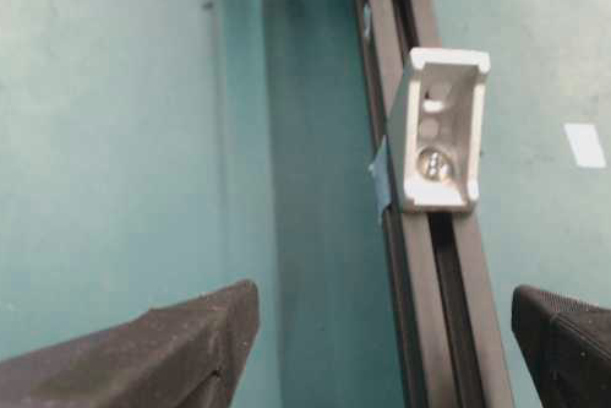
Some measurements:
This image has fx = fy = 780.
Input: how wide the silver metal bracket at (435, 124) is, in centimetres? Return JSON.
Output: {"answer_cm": 2.4}
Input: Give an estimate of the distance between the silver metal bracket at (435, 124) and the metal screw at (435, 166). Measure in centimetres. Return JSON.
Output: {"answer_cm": 1.1}
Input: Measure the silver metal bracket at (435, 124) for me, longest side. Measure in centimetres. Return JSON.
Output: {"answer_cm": 3.7}
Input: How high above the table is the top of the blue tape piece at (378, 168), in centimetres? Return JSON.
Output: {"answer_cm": 3.1}
